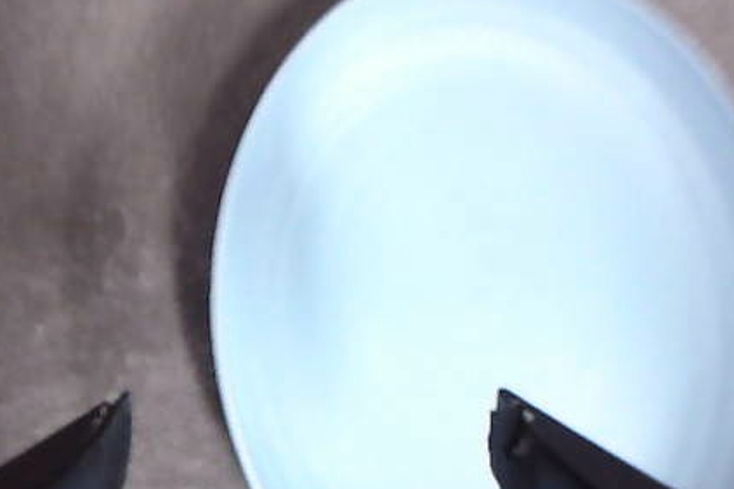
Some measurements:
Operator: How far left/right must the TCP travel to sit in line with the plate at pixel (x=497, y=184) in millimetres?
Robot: Right: 58 millimetres
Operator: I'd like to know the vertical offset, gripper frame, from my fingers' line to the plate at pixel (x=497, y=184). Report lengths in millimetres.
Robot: Up: 8 millimetres
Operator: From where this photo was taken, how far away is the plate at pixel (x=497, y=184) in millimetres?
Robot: 246 millimetres
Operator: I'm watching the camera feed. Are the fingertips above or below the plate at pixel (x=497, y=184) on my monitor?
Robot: Below
